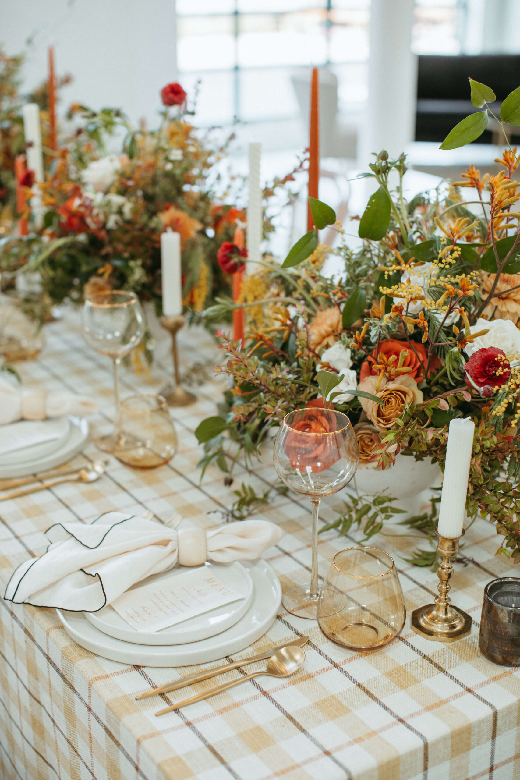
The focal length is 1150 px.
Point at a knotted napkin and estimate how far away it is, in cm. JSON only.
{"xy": [125, 558], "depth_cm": 138.0}
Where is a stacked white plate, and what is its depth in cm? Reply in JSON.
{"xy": [189, 632], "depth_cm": 130.4}
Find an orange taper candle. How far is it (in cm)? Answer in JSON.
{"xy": [313, 144], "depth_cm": 161.7}
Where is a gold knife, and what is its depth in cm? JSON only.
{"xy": [221, 669], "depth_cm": 128.3}
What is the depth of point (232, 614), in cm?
133.4
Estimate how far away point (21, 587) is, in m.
1.367
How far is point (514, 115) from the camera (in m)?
1.319
